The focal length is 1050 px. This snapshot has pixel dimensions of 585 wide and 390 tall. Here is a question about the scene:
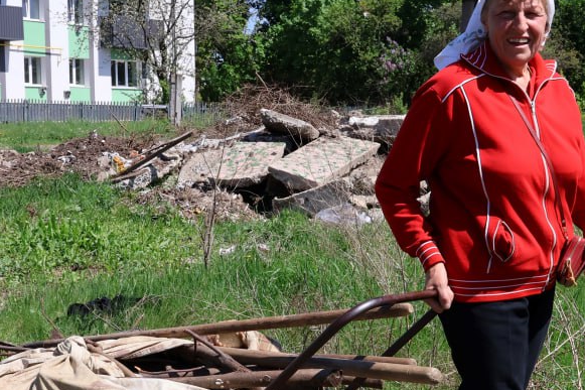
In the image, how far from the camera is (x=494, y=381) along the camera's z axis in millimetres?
3241

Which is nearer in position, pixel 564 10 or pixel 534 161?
pixel 534 161

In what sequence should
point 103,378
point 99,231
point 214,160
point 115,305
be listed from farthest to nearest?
point 214,160, point 99,231, point 115,305, point 103,378

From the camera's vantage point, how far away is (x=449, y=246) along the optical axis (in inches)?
128

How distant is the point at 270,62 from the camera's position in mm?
57625

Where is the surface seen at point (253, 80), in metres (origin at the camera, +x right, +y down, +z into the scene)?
(-2.02, -5.84, 54.48)

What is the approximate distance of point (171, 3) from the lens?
41.1 meters

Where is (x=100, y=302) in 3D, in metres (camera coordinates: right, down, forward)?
(-1.23, 0.69, 6.69)

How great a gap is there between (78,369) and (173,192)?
9.33m

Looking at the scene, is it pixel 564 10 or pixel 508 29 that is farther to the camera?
pixel 564 10

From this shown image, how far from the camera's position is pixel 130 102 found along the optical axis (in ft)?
168

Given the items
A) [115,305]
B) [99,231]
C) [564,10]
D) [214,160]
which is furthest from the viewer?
[564,10]

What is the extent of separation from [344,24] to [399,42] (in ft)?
10.6

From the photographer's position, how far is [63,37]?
5093 centimetres

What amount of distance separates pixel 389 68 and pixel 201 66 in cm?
1399

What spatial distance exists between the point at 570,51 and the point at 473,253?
4279cm

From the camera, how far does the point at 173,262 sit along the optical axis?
8.95 metres

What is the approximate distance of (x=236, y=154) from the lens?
13.5 meters

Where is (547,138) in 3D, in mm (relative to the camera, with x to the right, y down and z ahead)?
(791, -173, 3296)

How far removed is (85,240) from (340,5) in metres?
43.2

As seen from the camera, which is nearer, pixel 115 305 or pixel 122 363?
pixel 122 363

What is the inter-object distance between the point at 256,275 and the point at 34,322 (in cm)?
153

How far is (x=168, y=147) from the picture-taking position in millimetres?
14492
